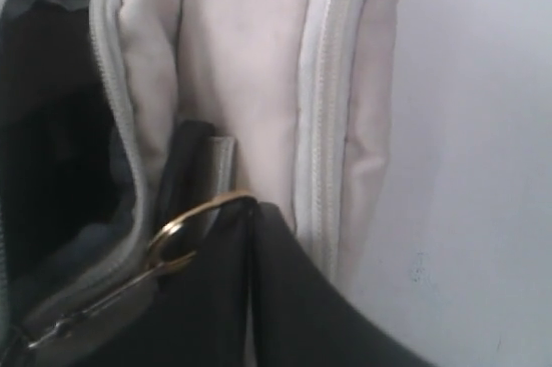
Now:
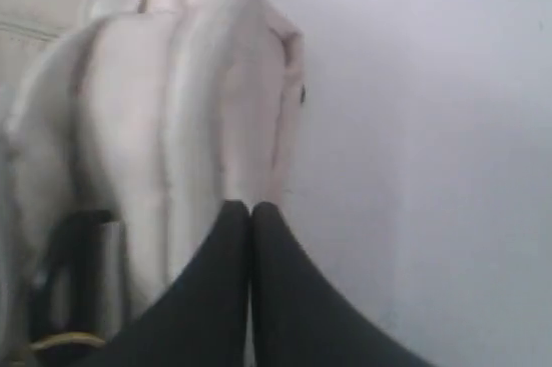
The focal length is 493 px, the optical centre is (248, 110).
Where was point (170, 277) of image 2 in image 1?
[294, 206]
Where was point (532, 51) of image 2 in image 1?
out of view
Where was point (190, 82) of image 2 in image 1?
[340, 0]
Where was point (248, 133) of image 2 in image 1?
[380, 67]
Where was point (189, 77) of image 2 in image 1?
out of view
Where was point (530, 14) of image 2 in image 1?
out of view
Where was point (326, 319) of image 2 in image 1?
on the gripper
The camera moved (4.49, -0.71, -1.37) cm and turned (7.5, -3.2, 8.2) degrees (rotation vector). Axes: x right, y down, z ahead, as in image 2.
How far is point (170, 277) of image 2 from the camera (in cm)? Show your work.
Match in image 1: (294, 206)
Lens distortion: small
With the camera's turn undone = (294, 206) rotated by (-7.5, 3.2, -8.2) degrees = (343, 266)
Parallax in x = 343 - 170 = 173 px
Pixels from centre = 343 - 248 = 95 px
Depth = (focal length · move right - pixels from centre · move ahead) / parallax = (493 · 4.49 - 95 · (-1.37)) / 173 = (2213.57 - (-130.15)) / 173 = 2343.72 / 173 = 13.5 cm
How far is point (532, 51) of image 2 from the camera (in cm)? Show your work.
Match in image 1: out of view, so can't triangulate
Depth ≈ 36.7 cm
